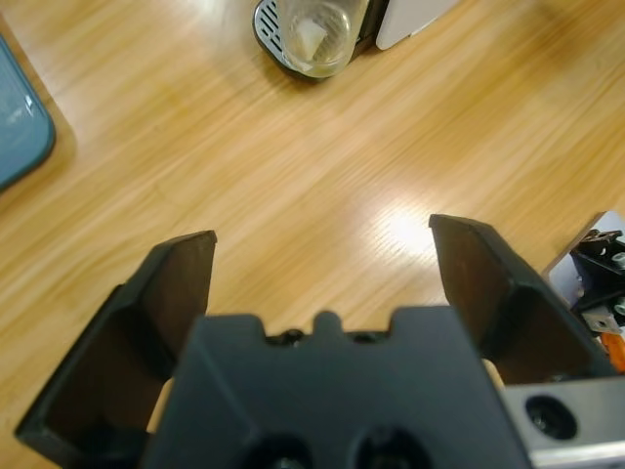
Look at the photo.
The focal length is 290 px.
Input: camera to the spot at pixel (221, 167) distance pls
Use centimetres.
Output: The depth is 26.7 centimetres.
Input: what is distance of the spot at pixel (176, 218) to the camera
Use centimetres.
Output: Depth: 26.0 centimetres.
Input: Compare the depth of the spot at pixel (186, 198) and the spot at pixel (150, 277). Which is farther?
Output: That would be the spot at pixel (186, 198).
Input: Compute the norm of the vector from the spot at pixel (406, 280) to the spot at pixel (76, 33). Use centimetres.
Output: 39.0 centimetres
Input: Depth reading at the spot at pixel (76, 33)? Use centimetres.
Output: Roughly 26.3 centimetres from the viewpoint.
Input: The spot at pixel (243, 34) — depth? Use centimetres.
Output: Approximately 27.8 centimetres.
Input: Tell me if the spot at pixel (406, 280) is nearer to the camera than 20 centimetres.
Output: no
